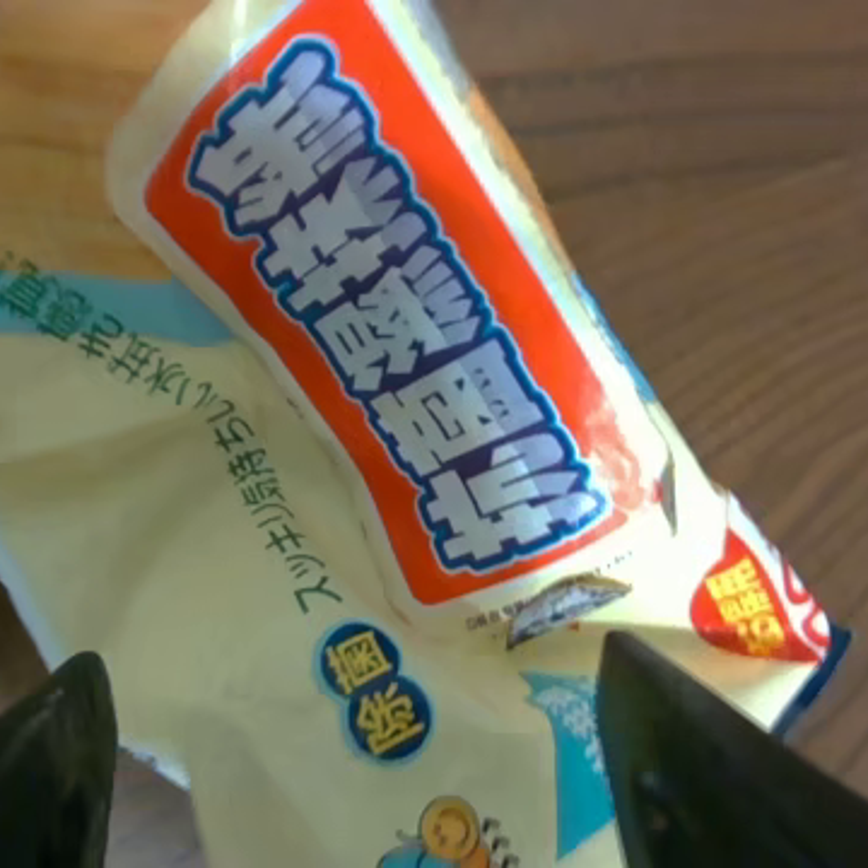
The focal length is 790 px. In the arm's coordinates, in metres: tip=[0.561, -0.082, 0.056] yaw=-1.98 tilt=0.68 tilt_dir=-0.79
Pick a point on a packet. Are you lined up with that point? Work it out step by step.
Packet: at (261, 555)
Spot straight below the gripper: (293, 694)
Error right in the image: about -0.006 m
Error up in the image: about 0.020 m
Image right, in the arm's axes = (cos(yaw), sin(yaw)) = (cos(-1.98), sin(-1.98)) = (-0.398, -0.917)
Image up, in the arm's axes = (-sin(yaw), cos(yaw)) = (0.917, -0.398)
Move = error right * image right + error up * image up = -0.006 * (-0.398, -0.917) + 0.020 * (0.917, -0.398) = (0.021, -0.002) m
Target = tip + move = (0.561, -0.082) + (0.021, -0.002) = (0.582, -0.084) m
Distance to move = sqrt(0.021^2 + (-0.002)^2) = 0.021 m
Lined up (within 0.02 m)? 0.021 >= 0.02, so no
